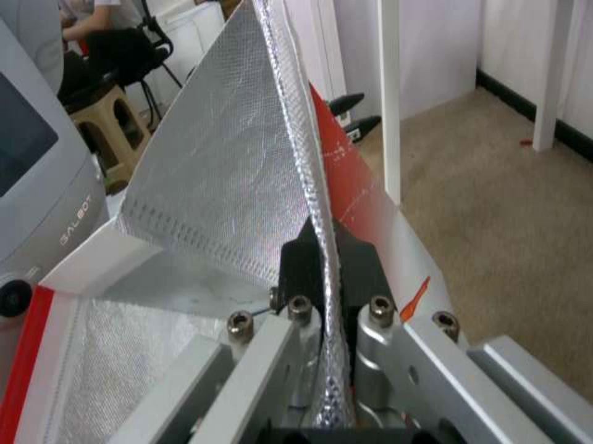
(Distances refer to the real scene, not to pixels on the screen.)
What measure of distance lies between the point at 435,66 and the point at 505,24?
0.267m

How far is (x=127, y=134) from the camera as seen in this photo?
5.677 feet

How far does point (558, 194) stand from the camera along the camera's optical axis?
0.895 m

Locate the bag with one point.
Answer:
(235, 167)

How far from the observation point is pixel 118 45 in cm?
171.2

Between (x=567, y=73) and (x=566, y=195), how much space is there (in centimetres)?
29.6

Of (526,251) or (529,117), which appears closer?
(526,251)

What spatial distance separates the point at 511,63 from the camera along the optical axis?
1175mm

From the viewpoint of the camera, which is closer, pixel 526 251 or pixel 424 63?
pixel 526 251

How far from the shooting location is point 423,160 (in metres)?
1.201

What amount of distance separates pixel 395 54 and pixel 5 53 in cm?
83.0

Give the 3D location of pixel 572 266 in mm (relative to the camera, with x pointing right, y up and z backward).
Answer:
(692, -82, -751)

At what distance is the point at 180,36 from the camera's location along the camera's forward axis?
265.1 cm

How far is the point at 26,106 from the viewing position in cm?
24.1

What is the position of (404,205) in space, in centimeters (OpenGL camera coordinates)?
(37.9, 4.9, -108.0)

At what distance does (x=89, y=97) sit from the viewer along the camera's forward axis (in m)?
1.442

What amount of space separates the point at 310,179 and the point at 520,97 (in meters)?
1.414
